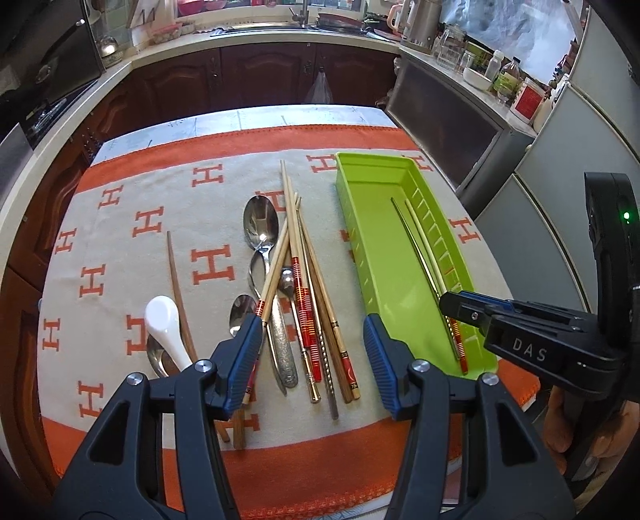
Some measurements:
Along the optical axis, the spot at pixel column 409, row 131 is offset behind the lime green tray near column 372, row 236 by 57.5 cm.
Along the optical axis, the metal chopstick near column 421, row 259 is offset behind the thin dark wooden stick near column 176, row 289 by 4.7 cm.
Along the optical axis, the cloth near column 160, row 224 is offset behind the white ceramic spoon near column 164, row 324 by 7.8 cm.
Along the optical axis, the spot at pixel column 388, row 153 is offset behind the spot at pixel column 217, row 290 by 15.8 cm.
